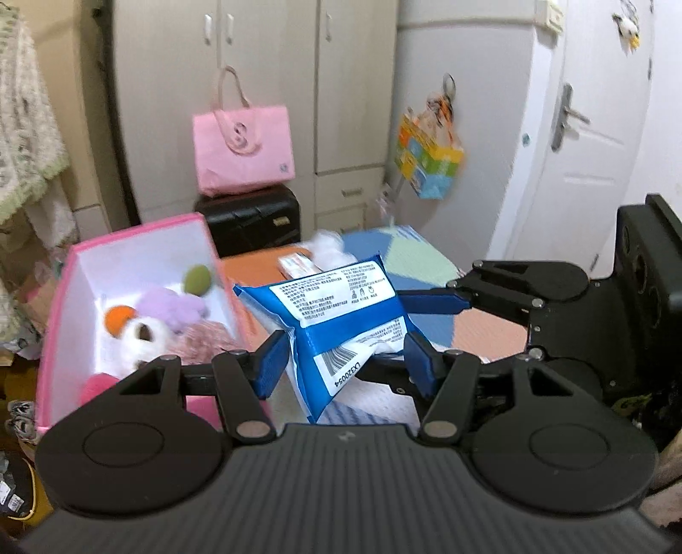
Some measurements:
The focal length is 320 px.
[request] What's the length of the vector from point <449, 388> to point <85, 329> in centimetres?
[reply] 42.8 cm
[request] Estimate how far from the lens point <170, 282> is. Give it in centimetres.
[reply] 43.1 cm
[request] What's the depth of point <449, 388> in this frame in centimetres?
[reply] 7.7 cm
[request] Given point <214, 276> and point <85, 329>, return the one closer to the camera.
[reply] Point <85, 329>
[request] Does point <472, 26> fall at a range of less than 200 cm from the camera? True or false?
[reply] True
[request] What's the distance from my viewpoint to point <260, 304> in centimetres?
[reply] 16.3 cm
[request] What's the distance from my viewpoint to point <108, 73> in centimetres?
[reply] 79.4 cm
